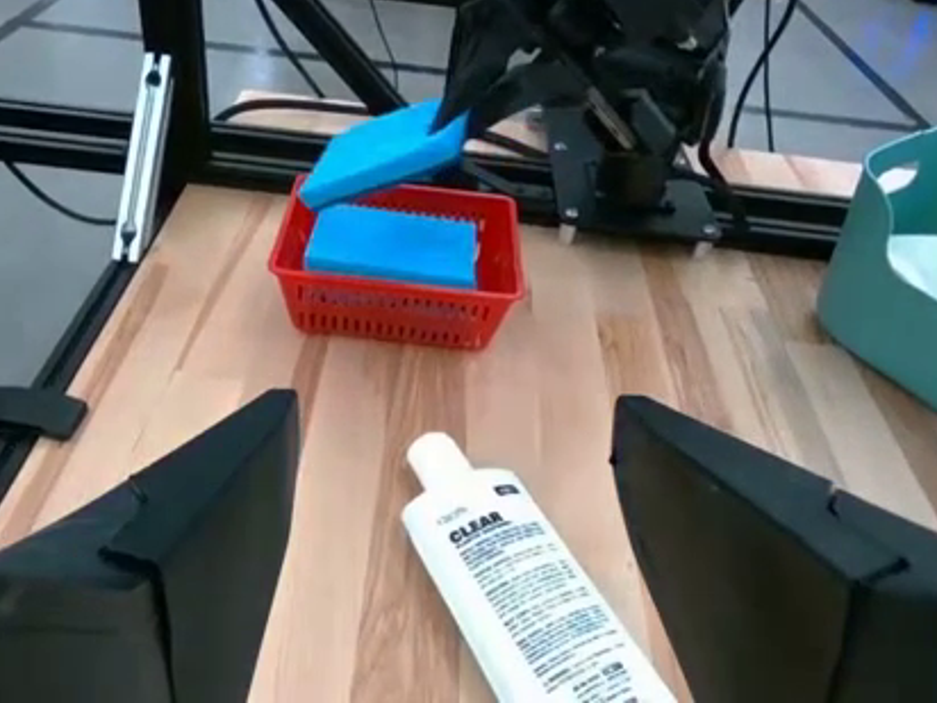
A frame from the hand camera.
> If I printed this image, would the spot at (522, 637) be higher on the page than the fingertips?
No.
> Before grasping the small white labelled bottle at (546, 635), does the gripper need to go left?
No.
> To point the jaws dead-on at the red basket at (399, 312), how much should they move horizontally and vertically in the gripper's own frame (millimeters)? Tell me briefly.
Move 4 millimeters left and 113 millimeters down.
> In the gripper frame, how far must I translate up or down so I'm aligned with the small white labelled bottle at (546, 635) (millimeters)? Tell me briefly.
It's 181 millimeters down.
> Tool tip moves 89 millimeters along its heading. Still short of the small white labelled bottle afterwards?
Yes.
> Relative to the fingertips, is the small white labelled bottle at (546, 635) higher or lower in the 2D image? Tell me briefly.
The small white labelled bottle at (546, 635) is lower in the 2D image.
